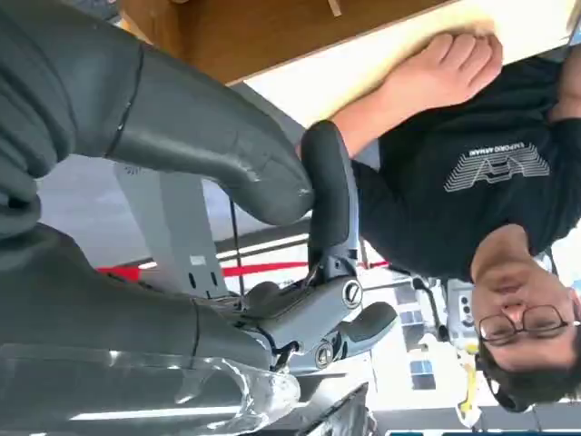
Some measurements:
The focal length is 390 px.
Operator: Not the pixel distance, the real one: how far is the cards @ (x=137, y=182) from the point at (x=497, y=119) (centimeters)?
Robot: Not in view.
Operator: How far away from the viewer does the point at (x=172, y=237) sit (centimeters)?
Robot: 122.1 cm.
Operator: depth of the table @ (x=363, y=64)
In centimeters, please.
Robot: 49.6 cm.
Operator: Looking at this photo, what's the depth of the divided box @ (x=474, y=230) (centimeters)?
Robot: Divided box not found.
